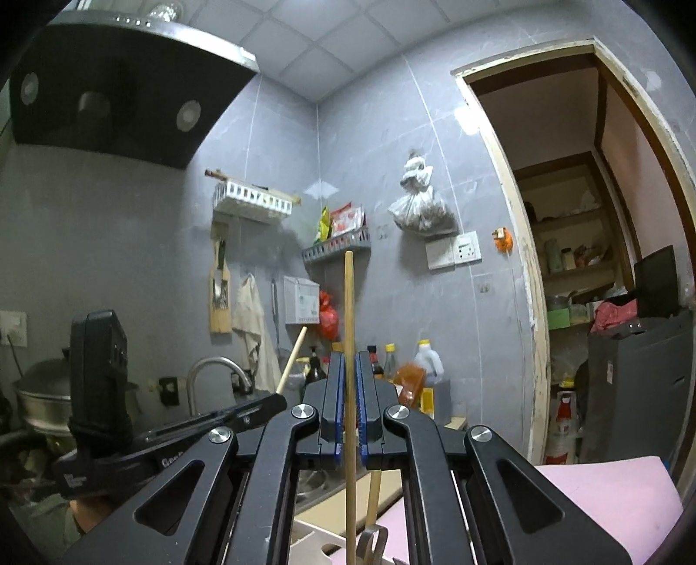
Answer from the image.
How much farther from the viewer is the spot at x=332, y=169 than the spot at x=428, y=227? 383 mm
From the camera's viewpoint, is the spot at x=548, y=247 closer in than the spot at x=338, y=378? (Y/N) N
camera to the spot at x=416, y=322 distance pls 807 mm
Need the closer of the spot at x=505, y=382 and the spot at x=411, y=169 to the camera. The spot at x=505, y=382
Estimate the true distance between the spot at x=338, y=378 and the spot at x=505, y=382. 710 mm
Quick check: how far is the spot at x=416, y=322 from the spot at x=411, y=169? 484 mm
How far apart, point to point, are the spot at x=428, y=227 and the spot at x=548, y=247? 1439 mm
